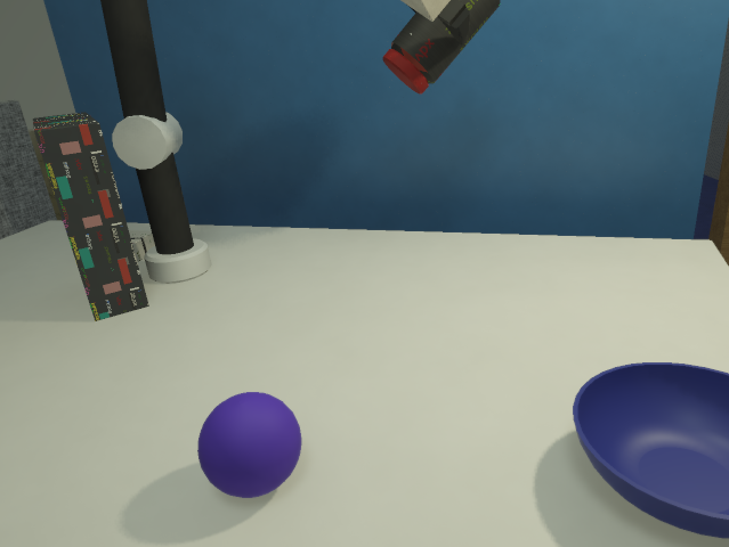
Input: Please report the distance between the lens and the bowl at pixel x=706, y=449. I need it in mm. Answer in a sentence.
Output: The distance between the lens and the bowl at pixel x=706, y=449 is 360 millimetres.
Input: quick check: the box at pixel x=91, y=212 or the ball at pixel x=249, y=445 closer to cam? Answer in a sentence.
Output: Out of the box at pixel x=91, y=212 and the ball at pixel x=249, y=445, closest to the camera is the ball.
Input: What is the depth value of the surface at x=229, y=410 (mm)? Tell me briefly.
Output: The depth of the surface at x=229, y=410 is 347 millimetres.
